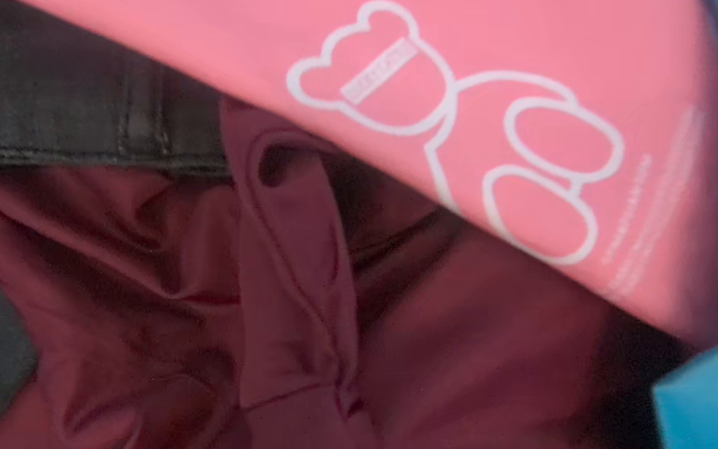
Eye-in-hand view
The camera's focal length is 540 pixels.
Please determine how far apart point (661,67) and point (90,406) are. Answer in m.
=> About 0.167 m apart.
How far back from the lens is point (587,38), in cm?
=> Estimated at 12.4 cm.
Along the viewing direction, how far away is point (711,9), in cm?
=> It's roughly 12.8 cm from the lens.
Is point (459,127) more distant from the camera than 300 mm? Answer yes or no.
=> No
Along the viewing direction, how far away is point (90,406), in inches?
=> Roughly 5.9 in from the viewpoint.
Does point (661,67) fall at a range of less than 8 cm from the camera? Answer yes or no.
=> No
